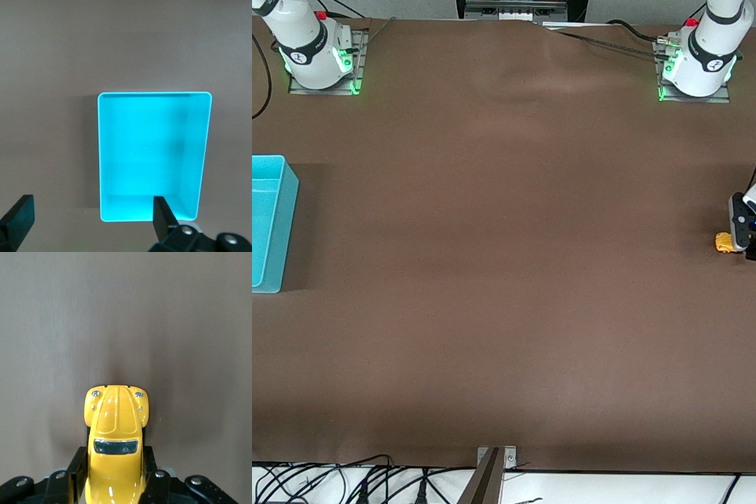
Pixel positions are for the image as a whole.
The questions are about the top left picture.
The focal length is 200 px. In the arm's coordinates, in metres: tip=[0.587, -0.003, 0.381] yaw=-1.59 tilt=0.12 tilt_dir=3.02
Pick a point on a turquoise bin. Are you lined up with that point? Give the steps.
Turquoise bin: pixel (149, 102)
Where the gripper would land: (104, 116)
Error right in the image ≈ 0.116 m
Error up in the image ≈ 0.034 m
Image right, in the arm's axes = (cos(yaw), sin(yaw)) = (cos(-1.59), sin(-1.59)) = (-0.019, -1.000)
Image up, in the arm's axes = (-sin(yaw), cos(yaw)) = (1.000, -0.019)
Move = error right · image right + error up · image up = 0.116 · (-0.019, -1.000) + 0.034 · (1.000, -0.019) = (0.032, -0.117) m
Target = tip + move = (0.587, -0.003) + (0.032, -0.117) = (0.619, -0.120) m
Length of the move = √(0.032² + (-0.117)²) = 0.121 m
Lined up (within 0.02 m)? 0.121 ≥ 0.02, so no
